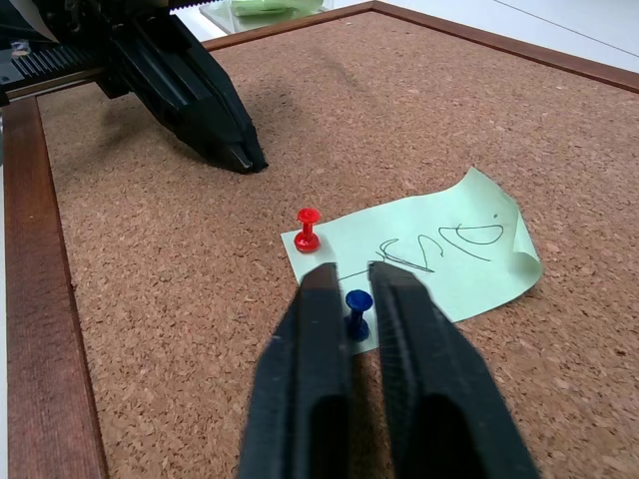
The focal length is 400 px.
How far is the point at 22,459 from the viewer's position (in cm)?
8.6

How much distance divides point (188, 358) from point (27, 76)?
0.463 feet

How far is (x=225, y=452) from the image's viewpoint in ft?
0.278

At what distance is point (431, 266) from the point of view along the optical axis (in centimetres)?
11.9

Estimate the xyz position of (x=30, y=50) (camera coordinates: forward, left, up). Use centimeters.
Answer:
(16.4, 12.1, 8.0)

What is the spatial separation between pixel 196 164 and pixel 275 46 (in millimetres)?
152

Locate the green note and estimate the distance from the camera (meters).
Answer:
(439, 261), 0.120 meters

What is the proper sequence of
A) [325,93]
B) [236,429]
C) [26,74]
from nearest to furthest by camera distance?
1. [236,429]
2. [26,74]
3. [325,93]

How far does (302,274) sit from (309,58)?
0.186 metres

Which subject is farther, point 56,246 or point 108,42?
point 108,42

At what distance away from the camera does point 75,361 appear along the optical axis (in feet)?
0.337

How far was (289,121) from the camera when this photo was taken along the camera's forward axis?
0.193m

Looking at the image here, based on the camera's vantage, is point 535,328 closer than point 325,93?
Yes

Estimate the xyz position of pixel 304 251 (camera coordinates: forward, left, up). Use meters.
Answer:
(0.126, 0.003, -0.004)

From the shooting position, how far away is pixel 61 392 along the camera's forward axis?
97mm

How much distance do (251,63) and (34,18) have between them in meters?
0.125

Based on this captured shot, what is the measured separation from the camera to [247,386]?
0.313ft

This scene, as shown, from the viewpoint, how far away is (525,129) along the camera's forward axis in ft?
0.569

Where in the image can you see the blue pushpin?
[355,310]
